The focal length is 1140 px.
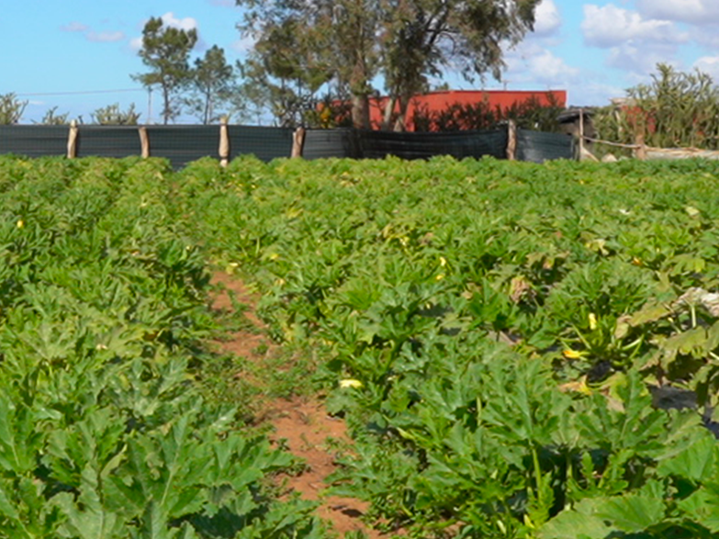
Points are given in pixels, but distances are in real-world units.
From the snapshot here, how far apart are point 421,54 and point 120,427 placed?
45.9 m

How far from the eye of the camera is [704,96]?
42969 mm

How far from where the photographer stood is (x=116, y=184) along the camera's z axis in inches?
795

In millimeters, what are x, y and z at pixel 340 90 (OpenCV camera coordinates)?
(-838, -7556, 48063)

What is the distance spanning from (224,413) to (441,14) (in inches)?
1776

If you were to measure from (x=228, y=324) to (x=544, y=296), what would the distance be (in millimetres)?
2417

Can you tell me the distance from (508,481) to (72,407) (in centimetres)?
143

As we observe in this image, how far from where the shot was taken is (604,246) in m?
8.48

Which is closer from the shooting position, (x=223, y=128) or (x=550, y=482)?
(x=550, y=482)

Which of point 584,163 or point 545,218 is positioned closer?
point 545,218

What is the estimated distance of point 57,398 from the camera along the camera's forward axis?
373 centimetres

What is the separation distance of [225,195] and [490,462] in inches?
526

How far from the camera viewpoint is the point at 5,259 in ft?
24.8

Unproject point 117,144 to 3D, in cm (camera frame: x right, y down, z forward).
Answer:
(-732, -378, 3369)

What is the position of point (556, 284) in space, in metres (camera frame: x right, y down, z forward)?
(1.21, 0.08, 7.48)

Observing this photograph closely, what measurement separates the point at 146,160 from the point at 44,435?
2561 centimetres

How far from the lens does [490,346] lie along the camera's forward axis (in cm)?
493

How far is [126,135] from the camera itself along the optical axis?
33.9m

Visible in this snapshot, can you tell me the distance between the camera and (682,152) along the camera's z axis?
38072 millimetres

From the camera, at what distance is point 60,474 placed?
3.06 metres

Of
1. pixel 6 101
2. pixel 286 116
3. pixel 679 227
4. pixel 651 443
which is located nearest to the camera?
pixel 651 443

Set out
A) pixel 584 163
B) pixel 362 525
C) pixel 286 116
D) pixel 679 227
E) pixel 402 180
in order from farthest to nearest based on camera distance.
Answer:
pixel 286 116 > pixel 584 163 > pixel 402 180 > pixel 679 227 > pixel 362 525

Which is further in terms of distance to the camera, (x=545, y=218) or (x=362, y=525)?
(x=545, y=218)
